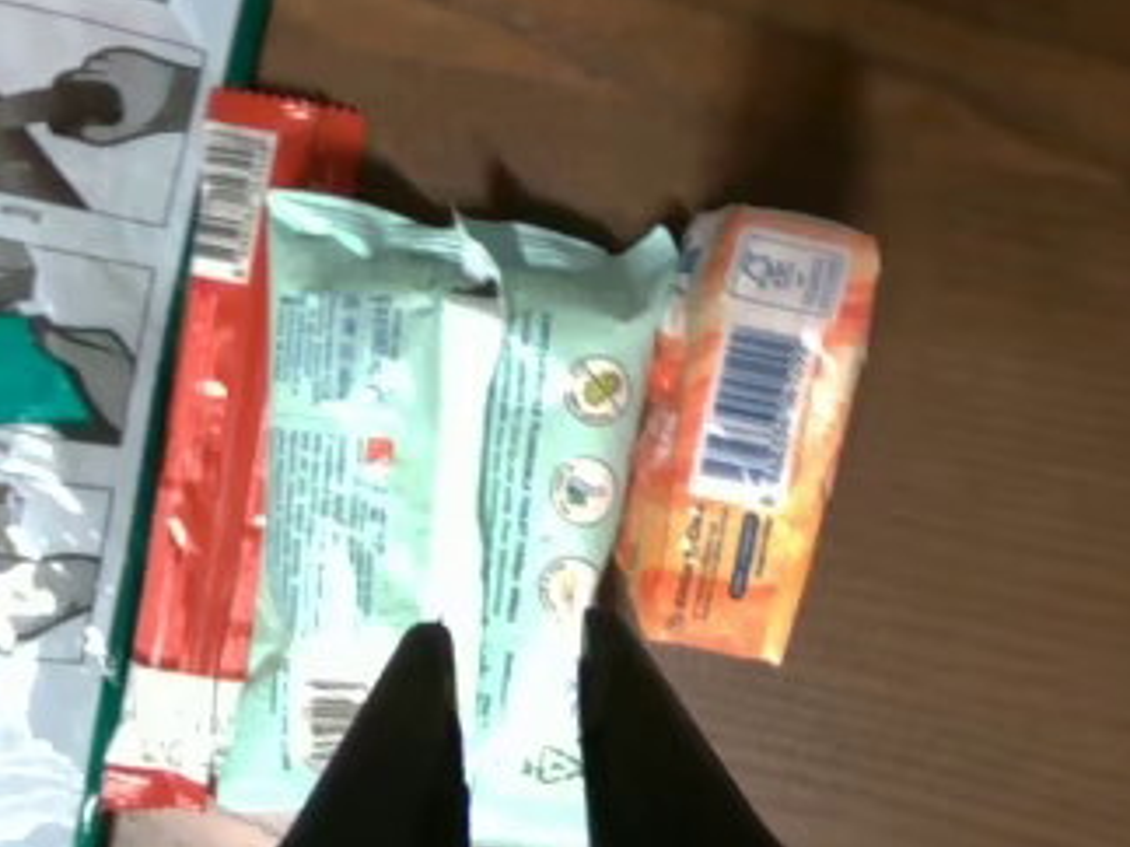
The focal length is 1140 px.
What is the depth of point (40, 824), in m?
0.242
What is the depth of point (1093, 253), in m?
0.230
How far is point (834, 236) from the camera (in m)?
0.185
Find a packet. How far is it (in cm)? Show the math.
Pixel: (760, 341)
Opposite edges: (687, 643), (794, 216)
Span in the image = √((794 − 687)² + (643 − 216)²) = 440 px
Actual span ≈ 7.3 cm
Distance from the camera = focal length × actual span ÷ span in the image = 1140 × 7.3 ÷ 440 = 18.9 cm
